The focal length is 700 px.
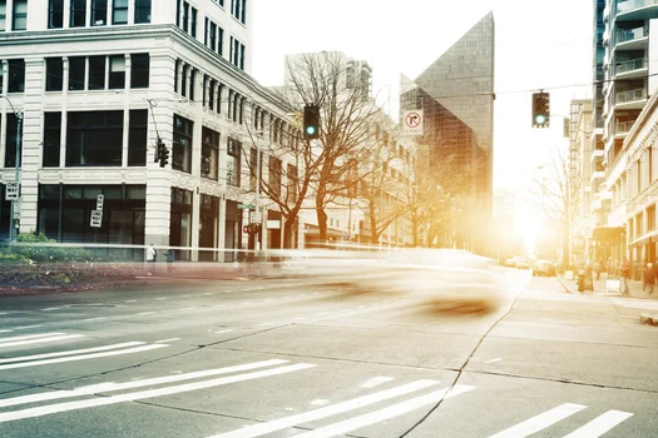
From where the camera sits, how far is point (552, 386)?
880 cm

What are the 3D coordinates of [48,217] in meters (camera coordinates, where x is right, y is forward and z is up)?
(-17.83, 45.01, 0.12)

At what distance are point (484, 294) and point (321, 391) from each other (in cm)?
2091

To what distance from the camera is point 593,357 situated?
11.4m

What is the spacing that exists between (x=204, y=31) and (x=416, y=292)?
28826 millimetres

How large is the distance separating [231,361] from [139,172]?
35399 millimetres

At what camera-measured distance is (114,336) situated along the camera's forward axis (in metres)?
12.5

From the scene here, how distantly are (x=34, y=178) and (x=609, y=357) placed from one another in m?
41.1

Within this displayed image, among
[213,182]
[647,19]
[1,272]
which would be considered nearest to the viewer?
[1,272]

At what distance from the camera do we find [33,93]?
45394 mm

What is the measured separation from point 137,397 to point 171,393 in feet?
1.28

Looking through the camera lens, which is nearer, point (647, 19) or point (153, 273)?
point (153, 273)

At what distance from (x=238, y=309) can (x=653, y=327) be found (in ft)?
35.2

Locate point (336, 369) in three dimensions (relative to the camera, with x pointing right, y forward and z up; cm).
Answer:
(10, 955, -205)

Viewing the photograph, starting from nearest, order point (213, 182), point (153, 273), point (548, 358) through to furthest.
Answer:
point (548, 358) → point (153, 273) → point (213, 182)

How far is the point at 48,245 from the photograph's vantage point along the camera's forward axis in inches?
1068

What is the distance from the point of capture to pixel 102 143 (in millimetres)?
44589

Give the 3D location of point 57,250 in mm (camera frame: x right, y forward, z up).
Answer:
(-10400, 27107, -1220)

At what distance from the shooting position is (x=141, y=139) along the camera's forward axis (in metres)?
43.8

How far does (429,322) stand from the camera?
1608 cm

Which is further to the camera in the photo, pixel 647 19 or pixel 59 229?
pixel 647 19

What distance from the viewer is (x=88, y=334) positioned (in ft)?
41.3

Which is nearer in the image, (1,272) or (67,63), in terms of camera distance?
(1,272)
